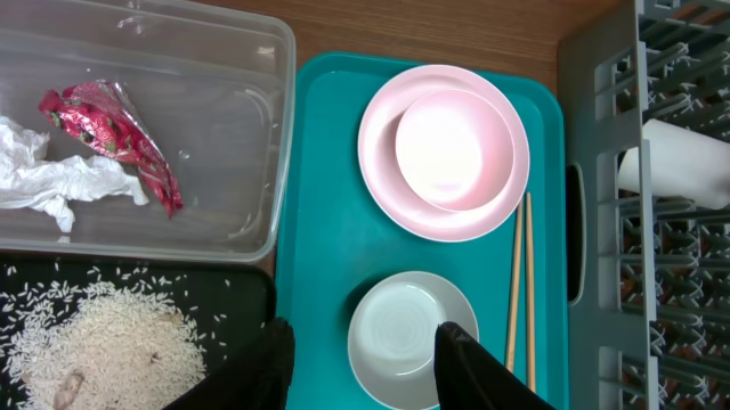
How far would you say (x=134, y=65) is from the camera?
35.0 centimetres

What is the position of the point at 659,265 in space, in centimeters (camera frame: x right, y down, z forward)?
(32.8, 6.7, 40.9)

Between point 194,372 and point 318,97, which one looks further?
point 318,97

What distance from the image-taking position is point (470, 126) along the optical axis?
390 mm

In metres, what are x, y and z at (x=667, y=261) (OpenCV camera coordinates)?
(0.309, 0.057, 0.375)

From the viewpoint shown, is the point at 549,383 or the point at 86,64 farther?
the point at 549,383

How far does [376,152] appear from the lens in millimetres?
376

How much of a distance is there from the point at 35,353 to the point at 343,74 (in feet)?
1.232

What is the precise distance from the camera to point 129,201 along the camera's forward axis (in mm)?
335

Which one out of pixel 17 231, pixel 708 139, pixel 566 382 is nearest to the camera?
pixel 17 231

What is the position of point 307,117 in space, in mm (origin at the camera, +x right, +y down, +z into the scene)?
(-60, -90, 378)

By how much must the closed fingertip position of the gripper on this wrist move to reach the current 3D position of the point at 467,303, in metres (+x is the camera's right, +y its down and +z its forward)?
(0.093, 0.055, 0.242)

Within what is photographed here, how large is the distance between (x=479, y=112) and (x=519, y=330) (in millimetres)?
233

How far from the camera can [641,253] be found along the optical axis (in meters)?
0.322

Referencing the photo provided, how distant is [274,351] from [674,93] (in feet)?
1.849

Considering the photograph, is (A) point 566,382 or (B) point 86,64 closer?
(B) point 86,64

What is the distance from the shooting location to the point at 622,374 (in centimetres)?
33.3

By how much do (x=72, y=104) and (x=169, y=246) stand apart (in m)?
0.141

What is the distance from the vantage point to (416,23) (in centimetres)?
41.8

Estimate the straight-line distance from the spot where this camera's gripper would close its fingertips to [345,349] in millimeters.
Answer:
284

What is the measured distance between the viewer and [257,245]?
1.143 feet

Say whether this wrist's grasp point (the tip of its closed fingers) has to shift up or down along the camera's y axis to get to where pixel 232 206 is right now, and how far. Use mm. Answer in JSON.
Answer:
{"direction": "up", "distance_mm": 33}

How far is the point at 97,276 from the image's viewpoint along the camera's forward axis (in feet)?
1.070

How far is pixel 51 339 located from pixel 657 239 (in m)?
0.610

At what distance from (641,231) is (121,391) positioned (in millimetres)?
475

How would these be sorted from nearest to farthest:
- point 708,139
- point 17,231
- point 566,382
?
point 17,231 < point 708,139 < point 566,382

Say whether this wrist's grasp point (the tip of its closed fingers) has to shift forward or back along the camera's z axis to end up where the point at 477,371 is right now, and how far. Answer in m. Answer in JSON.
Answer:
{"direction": "back", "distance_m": 0.029}
